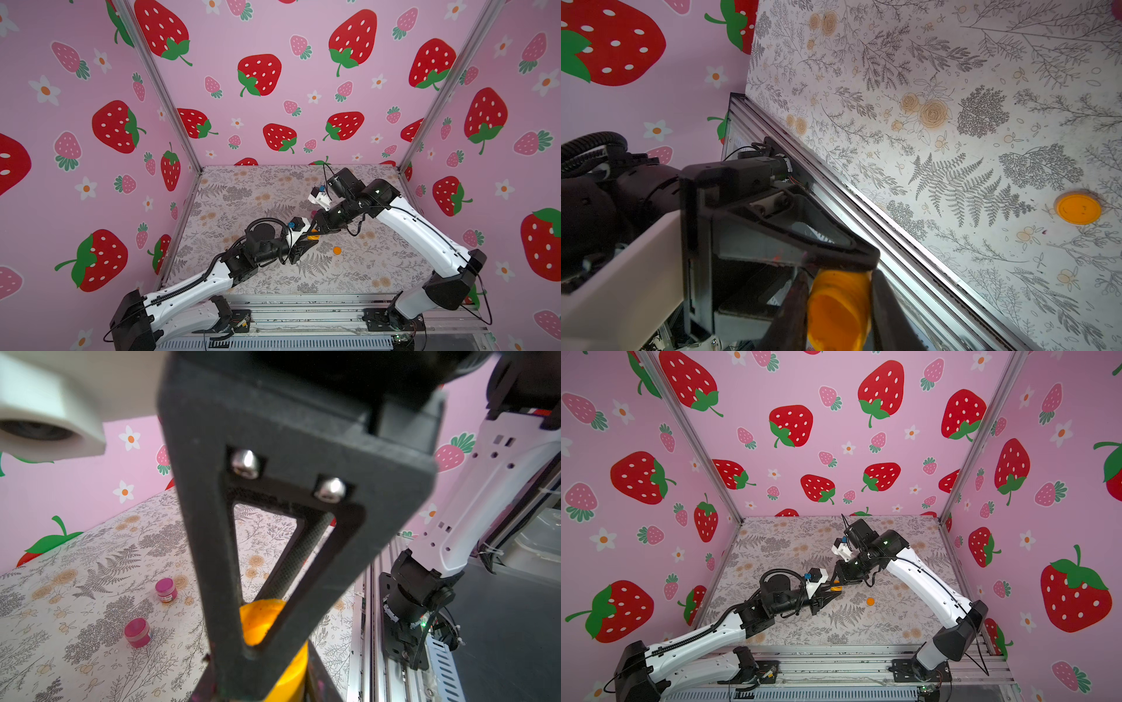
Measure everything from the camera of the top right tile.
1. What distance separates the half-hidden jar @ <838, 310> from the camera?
about 7.9 cm
